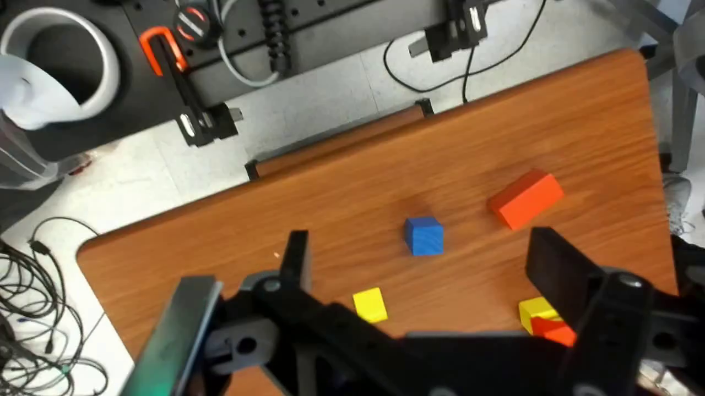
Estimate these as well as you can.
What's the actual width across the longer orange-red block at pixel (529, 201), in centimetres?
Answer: 4.1
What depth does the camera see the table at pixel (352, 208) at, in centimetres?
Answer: 41.7
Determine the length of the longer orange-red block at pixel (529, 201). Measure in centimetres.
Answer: 6.7
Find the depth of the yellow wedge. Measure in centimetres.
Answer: 43.6
